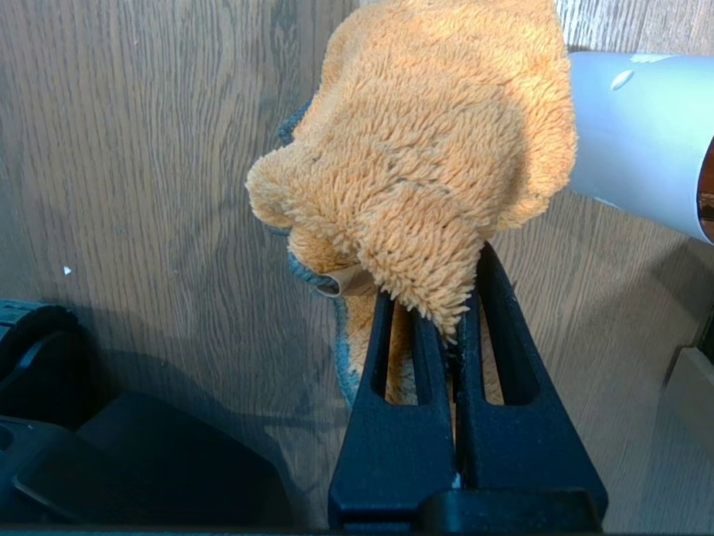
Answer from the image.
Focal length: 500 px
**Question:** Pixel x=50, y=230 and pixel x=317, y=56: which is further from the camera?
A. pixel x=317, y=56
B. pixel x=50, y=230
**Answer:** B. pixel x=50, y=230

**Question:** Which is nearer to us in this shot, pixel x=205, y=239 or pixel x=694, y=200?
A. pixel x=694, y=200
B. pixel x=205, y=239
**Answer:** A. pixel x=694, y=200

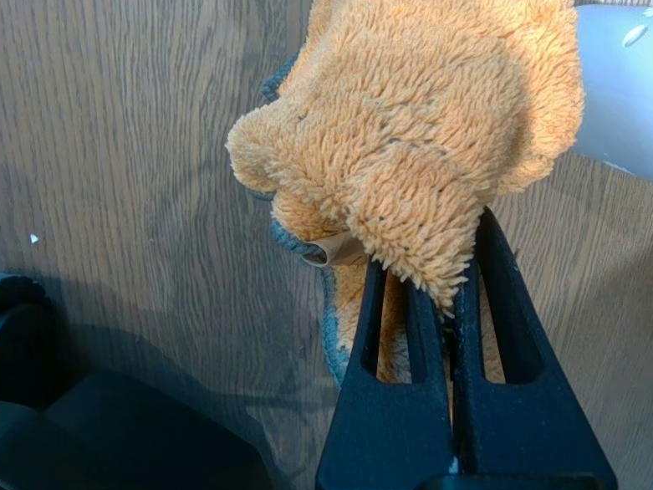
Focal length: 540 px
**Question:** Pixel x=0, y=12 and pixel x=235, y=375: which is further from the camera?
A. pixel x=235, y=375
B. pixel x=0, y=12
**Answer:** A. pixel x=235, y=375

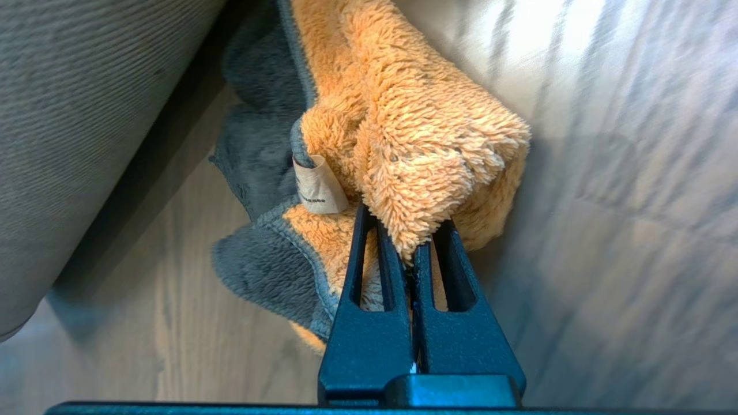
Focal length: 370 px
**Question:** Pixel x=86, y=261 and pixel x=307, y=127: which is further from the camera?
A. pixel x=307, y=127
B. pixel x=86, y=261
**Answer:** B. pixel x=86, y=261

